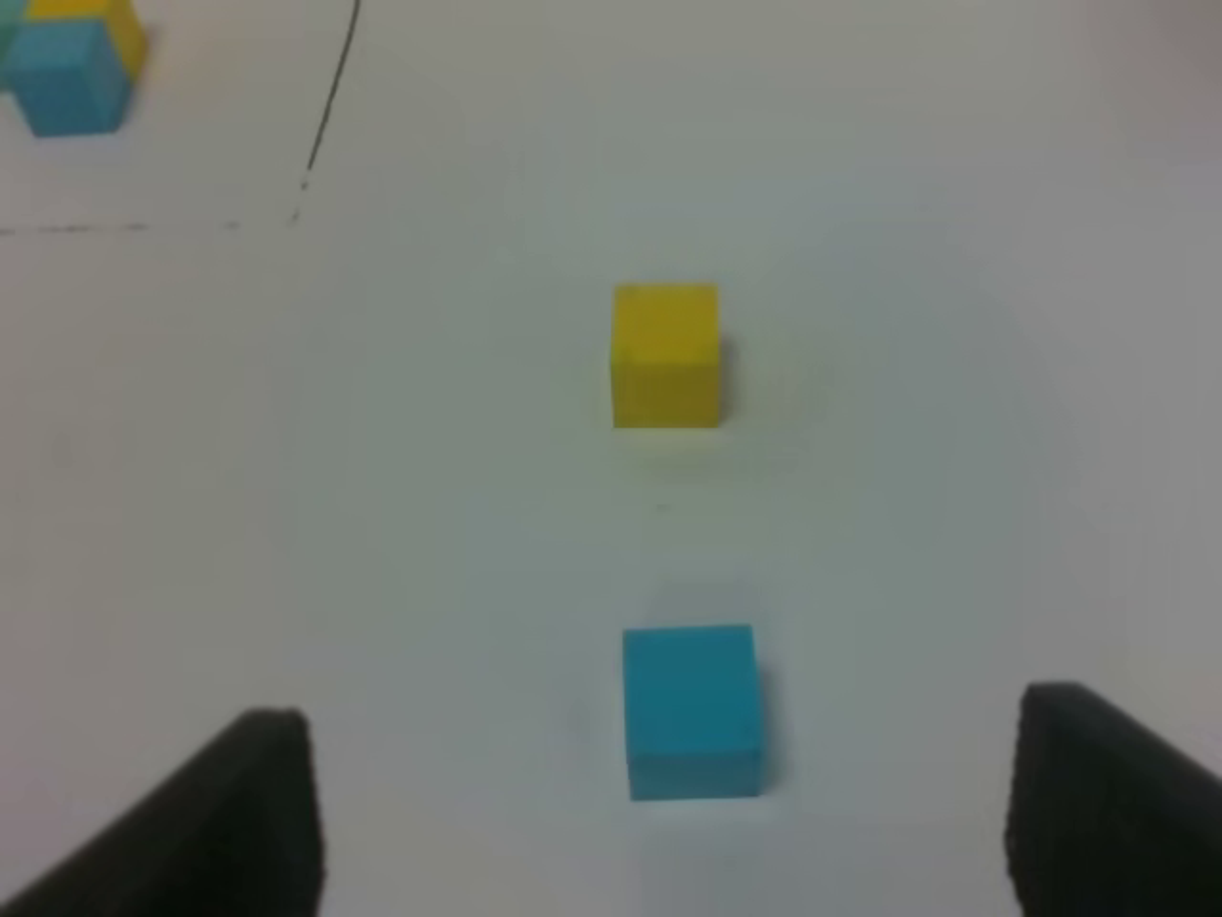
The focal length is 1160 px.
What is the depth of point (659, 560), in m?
0.417
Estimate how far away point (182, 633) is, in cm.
40.5
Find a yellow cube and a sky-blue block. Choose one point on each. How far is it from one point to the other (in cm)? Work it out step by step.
Yellow cube: at (669, 335), depth ≈ 43.1 cm
Sky-blue block: at (694, 702), depth ≈ 34.3 cm
Offset in the image plane ≈ 11.8 cm
Depth offset = 43.1 − 34.3 = 8.8 cm
Distance = √(offset in the image plane² + depth offset²) = √(11.8² + 8.8²) = 14.7 cm
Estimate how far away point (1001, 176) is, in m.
0.540
